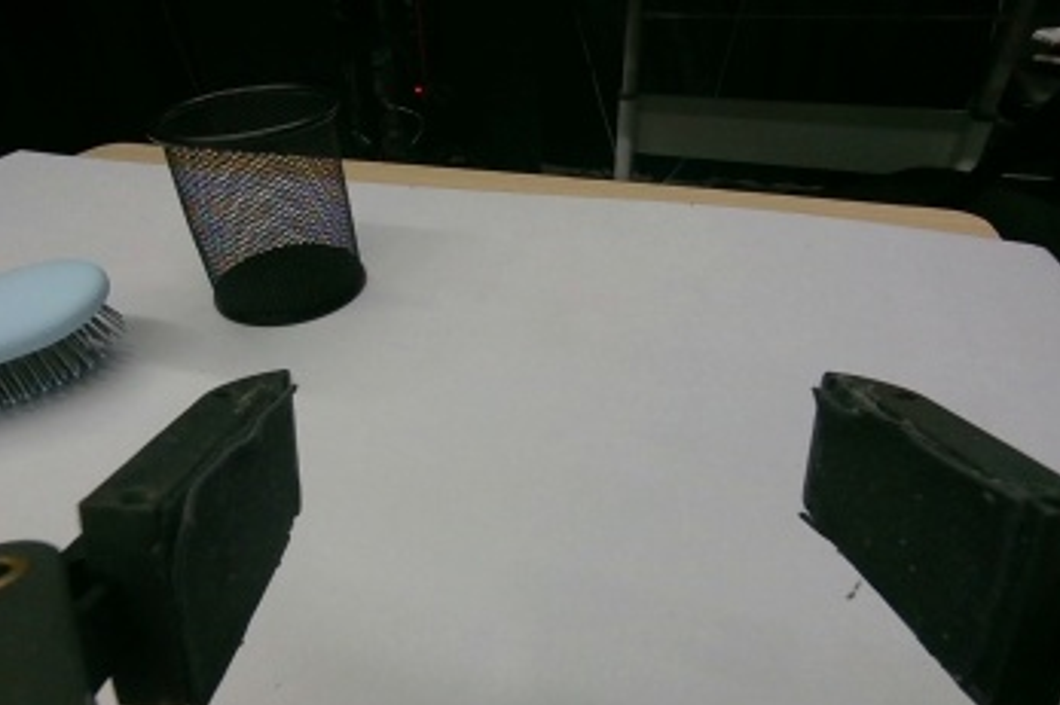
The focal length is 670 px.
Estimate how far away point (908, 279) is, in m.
0.35
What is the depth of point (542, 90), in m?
1.80
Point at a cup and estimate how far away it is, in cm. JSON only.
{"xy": [245, 138], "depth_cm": 28.3}
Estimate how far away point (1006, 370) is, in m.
0.29
